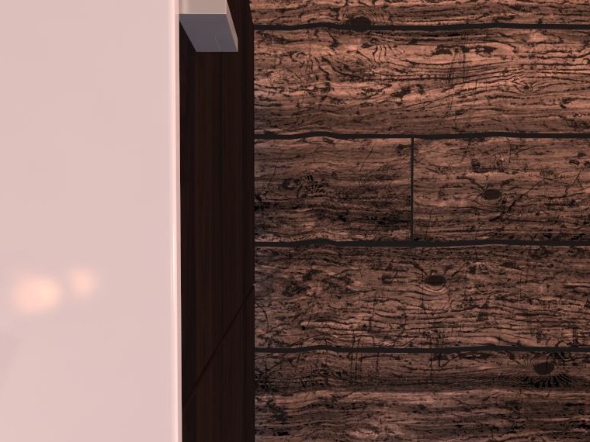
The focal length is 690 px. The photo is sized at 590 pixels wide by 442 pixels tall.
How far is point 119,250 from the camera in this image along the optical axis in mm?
293

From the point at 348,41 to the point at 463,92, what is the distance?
22cm

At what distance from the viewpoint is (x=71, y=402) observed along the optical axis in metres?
0.30

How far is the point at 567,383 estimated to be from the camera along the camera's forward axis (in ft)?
4.07

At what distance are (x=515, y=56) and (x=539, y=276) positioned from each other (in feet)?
1.30

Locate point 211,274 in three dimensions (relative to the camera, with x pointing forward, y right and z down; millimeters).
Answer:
(449, -55, 35)

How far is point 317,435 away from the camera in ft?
4.08

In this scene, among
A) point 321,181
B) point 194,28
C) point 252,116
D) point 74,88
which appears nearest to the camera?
point 74,88

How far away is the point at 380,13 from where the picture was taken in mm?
1245

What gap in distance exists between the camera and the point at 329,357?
1.24 metres

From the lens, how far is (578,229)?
1.23m

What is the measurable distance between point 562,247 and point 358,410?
47 centimetres

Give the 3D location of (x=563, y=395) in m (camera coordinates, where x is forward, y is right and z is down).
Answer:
(1.24, 0.49, 0.32)

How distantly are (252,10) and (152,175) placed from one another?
101 cm

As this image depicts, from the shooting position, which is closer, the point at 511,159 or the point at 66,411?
the point at 66,411

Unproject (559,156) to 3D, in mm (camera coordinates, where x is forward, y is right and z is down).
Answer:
(1236, 471, -115)

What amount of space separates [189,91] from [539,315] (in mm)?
1036

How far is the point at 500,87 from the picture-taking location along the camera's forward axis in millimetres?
1239

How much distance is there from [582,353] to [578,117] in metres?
0.42

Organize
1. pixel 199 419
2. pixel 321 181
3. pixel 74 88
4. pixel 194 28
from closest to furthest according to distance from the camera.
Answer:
pixel 74 88, pixel 194 28, pixel 199 419, pixel 321 181

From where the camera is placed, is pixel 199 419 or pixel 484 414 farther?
pixel 484 414

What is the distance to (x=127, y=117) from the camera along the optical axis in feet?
0.97

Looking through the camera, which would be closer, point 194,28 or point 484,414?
point 194,28
